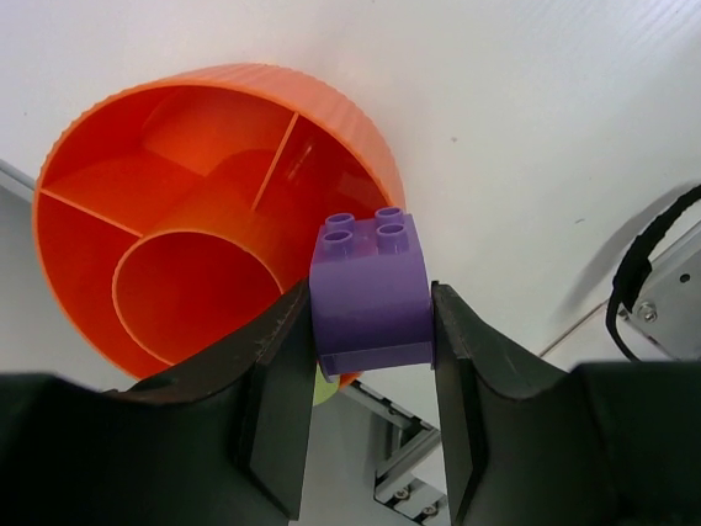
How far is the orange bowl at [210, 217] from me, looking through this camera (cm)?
16.7 centimetres
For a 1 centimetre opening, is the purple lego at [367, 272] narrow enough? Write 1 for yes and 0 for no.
0
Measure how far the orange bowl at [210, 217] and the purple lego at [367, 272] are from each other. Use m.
0.067 metres
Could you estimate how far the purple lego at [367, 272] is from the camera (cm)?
13.5 centimetres
